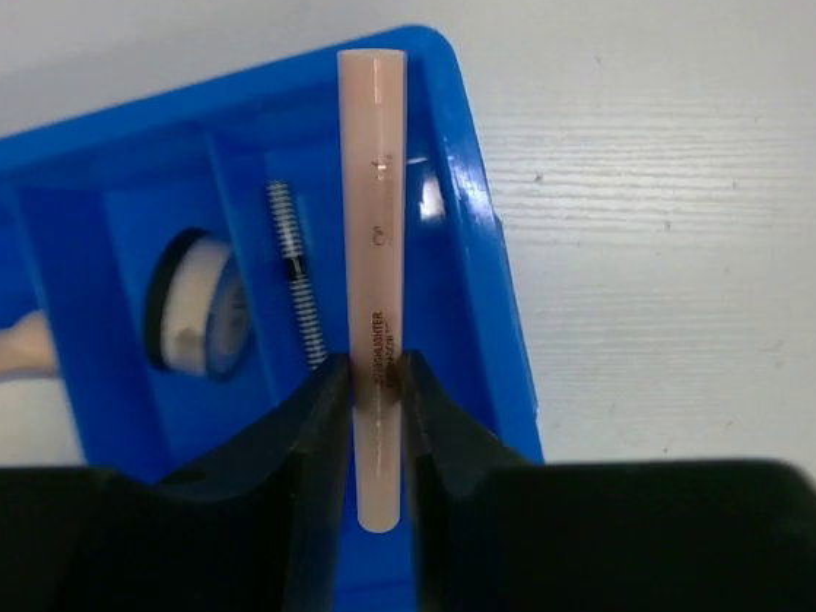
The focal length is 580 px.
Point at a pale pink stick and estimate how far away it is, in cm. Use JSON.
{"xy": [371, 72], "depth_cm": 11.2}
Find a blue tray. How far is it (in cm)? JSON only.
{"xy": [53, 218], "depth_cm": 23.7}
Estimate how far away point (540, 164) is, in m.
0.260
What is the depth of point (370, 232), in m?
0.124
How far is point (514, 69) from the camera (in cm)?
25.7
